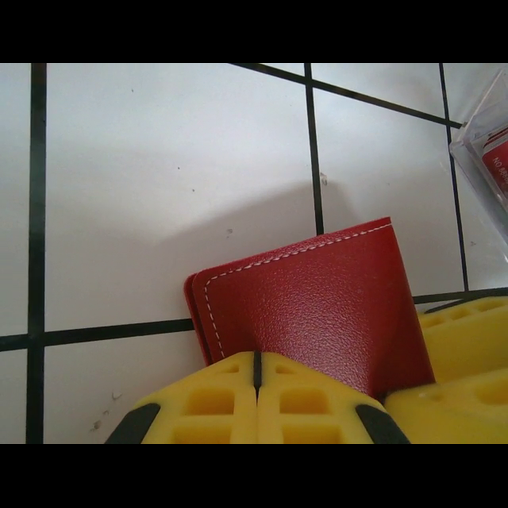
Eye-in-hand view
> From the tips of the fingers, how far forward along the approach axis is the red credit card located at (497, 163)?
about 11.2 cm
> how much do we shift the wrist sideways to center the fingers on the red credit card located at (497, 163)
13.7 cm right
